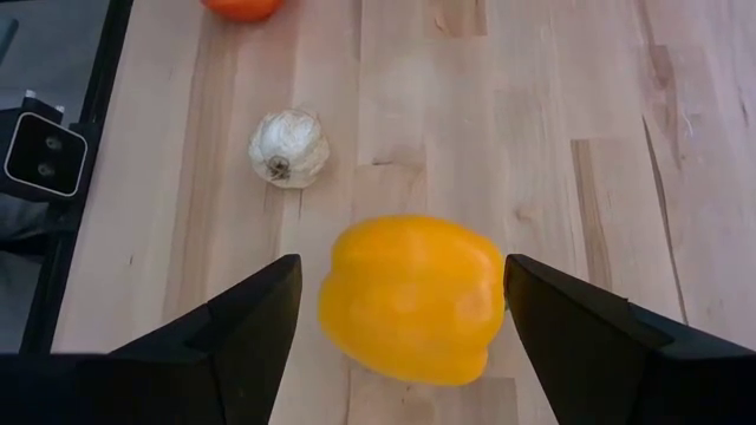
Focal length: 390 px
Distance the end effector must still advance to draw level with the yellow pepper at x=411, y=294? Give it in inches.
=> 1.4 inches more.
